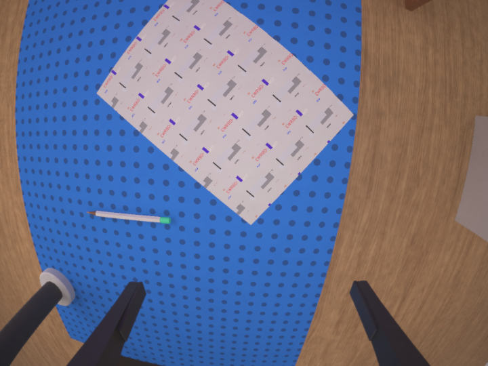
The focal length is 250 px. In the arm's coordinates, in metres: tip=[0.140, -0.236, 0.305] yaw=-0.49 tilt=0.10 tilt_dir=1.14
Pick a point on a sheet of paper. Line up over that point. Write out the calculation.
Sheet of paper: at (224, 102)
Where the gripper would land: (248, 179)
Offset right in the image ≈ -0.029 m
Offset up in the image ≈ 0.100 m
Image right, in the arm's axes = (cos(yaw), sin(yaw)) = (cos(-0.49), sin(-0.49)) = (0.882, -0.471)
Image up, in the arm's axes = (-sin(yaw), cos(yaw)) = (0.471, 0.882)
Move = offset right × image right + offset up × image up = -0.029 × (0.882, -0.471) + 0.100 × (0.471, 0.882) = (0.022, 0.102) m
Goal = tip + move = (0.140, -0.236) + (0.022, 0.102) = (0.162, -0.134) m
Length of the move = √(0.022² + 0.102²) = 0.104 m
Already lined up (within 0.02 m)? 0.104 ≥ 0.02, so no
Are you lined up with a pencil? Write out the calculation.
Pencil: at (131, 217)
Where the gripper would land: (248, 179)
Offset right in the image ≈ -0.172 m
Offset up in the image ≈ -0.056 m
Image right, in the arm's axes = (cos(yaw), sin(yaw)) = (cos(-0.49), sin(-0.49)) = (0.882, -0.471)
Image up, in the arm's axes = (-sin(yaw), cos(yaw)) = (0.471, 0.882)
Move = offset right × image right + offset up × image up = -0.172 × (0.882, -0.471) + (-0.056) × (0.471, 0.882) = (-0.178, 0.032) m
Goal = tip + move = (0.140, -0.236) + (-0.178, 0.032) = (-0.038, -0.204) m
Length of the move = √((-0.178)² + 0.032²) = 0.181 m
Lined up (within 0.02 m)? 0.181 ≥ 0.02, so no
